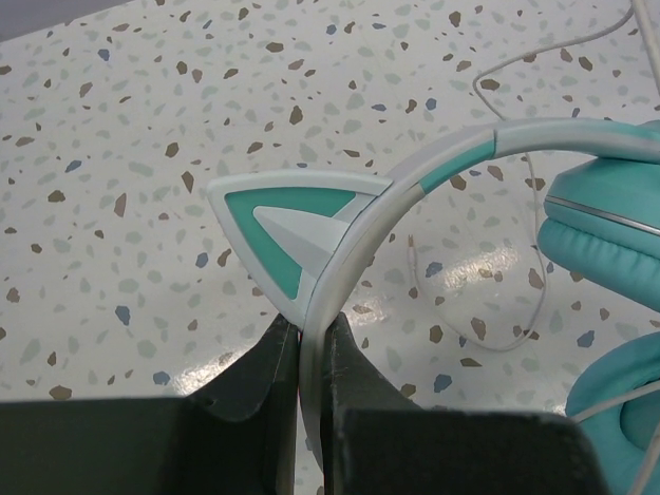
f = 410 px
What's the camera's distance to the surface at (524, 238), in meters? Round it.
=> 0.39
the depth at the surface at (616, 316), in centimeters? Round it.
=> 36
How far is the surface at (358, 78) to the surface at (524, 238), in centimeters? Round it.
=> 25
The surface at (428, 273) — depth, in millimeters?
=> 388
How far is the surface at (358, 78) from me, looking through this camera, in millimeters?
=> 467
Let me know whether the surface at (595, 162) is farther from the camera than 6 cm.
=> Yes
